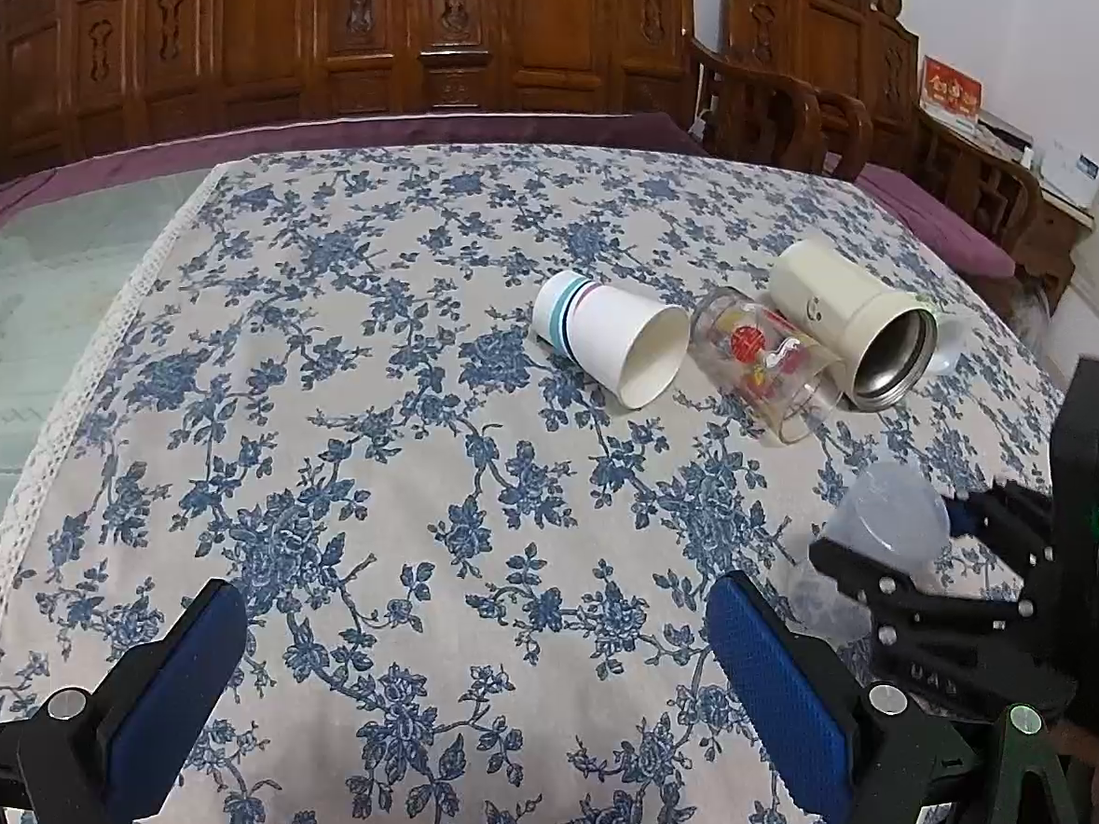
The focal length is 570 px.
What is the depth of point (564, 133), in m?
1.103
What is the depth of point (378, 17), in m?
1.090
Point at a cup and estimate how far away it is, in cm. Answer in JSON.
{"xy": [626, 338], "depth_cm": 31.4}
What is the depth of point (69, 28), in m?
0.962
